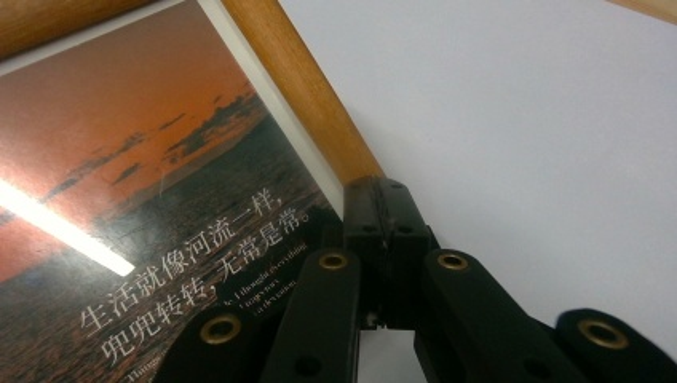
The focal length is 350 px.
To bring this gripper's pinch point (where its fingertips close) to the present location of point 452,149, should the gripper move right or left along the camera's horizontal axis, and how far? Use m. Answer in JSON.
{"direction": "right", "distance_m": 0.044}

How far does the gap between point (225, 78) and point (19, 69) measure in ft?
0.158

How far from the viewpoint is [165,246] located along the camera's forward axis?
0.082m

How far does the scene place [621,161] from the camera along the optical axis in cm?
15.5

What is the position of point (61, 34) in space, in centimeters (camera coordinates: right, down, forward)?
(-6.8, -3.8, 8.4)

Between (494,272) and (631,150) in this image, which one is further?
(631,150)

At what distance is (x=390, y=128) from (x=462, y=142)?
34 millimetres

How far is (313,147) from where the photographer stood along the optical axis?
3.88 inches

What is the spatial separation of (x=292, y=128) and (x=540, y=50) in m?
0.176

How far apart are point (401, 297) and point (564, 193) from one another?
0.110 metres

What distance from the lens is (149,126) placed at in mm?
86

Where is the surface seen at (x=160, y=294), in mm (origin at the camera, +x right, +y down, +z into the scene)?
(-41, 24, 80)

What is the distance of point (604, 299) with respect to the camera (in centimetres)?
12.2

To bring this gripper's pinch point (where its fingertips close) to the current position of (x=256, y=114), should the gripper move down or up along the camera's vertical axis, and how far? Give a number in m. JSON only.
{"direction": "up", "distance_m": 0.027}

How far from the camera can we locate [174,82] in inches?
3.50

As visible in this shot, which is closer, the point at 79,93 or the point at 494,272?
the point at 79,93

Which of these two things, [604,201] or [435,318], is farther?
[604,201]

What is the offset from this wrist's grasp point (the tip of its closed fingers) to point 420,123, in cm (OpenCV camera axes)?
(3.1, -3.9, 5.6)

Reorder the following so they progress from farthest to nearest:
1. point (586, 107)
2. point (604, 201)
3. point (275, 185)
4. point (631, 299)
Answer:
point (586, 107) → point (604, 201) → point (631, 299) → point (275, 185)

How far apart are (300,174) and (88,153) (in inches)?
2.01

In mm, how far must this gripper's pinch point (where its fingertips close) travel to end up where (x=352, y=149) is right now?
22

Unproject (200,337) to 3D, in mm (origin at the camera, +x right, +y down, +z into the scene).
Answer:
(-22, 23, 54)

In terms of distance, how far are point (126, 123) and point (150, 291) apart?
0.041 meters

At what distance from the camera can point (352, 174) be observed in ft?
0.342

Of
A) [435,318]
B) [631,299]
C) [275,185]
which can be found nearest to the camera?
[435,318]

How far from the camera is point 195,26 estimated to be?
93 mm

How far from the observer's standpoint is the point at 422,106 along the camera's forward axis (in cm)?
17.5
